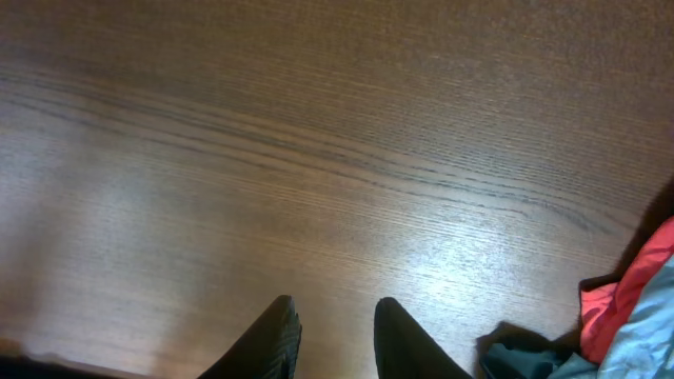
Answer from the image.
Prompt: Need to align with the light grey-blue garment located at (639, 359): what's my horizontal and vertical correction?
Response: Right 0.236 m; down 0.158 m.

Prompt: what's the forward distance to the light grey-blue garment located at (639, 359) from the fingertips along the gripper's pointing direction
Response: 0.114 m.

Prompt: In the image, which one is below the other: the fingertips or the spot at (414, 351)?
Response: The spot at (414, 351).

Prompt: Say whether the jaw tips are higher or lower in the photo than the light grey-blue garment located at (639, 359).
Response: Higher.

